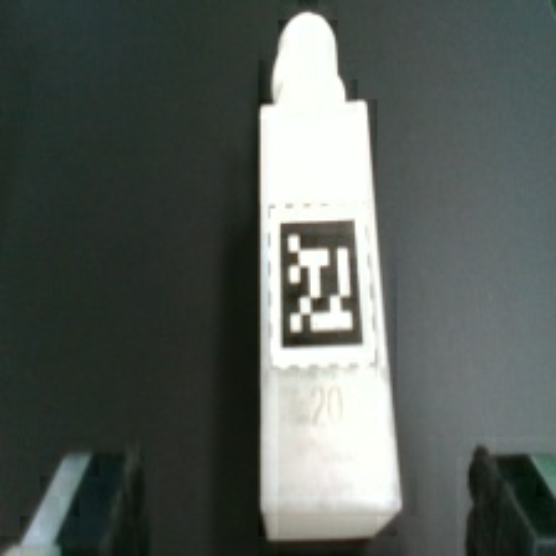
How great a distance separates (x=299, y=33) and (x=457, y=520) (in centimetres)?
9.3

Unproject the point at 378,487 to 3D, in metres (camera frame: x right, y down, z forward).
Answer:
(0.020, 0.025, 0.082)

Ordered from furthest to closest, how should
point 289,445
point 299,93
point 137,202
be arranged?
point 137,202 > point 299,93 > point 289,445

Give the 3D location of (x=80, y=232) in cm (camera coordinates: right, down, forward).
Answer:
(-6.9, -0.8, 13.5)

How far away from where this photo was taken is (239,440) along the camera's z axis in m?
0.12

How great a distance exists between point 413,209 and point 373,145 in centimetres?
2.0

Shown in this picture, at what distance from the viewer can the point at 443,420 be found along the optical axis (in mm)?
117

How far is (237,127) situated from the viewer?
145mm

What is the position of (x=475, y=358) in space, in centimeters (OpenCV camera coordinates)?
(6.0, 1.5, 12.2)

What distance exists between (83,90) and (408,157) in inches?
4.84

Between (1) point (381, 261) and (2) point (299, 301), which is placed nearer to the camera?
(2) point (299, 301)

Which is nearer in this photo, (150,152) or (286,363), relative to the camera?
(286,363)

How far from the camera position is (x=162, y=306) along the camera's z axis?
127mm

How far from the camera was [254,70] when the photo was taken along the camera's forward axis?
15.2 centimetres

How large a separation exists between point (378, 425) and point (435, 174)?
0.07m

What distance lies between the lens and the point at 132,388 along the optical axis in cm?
12.1

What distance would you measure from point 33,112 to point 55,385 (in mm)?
65

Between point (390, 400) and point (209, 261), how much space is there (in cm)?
6.8

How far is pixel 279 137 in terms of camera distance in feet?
0.35

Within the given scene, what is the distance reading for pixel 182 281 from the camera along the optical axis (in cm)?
13.0

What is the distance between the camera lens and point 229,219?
0.14 meters

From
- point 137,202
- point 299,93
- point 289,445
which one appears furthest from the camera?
point 137,202

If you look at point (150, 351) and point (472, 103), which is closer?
point (150, 351)
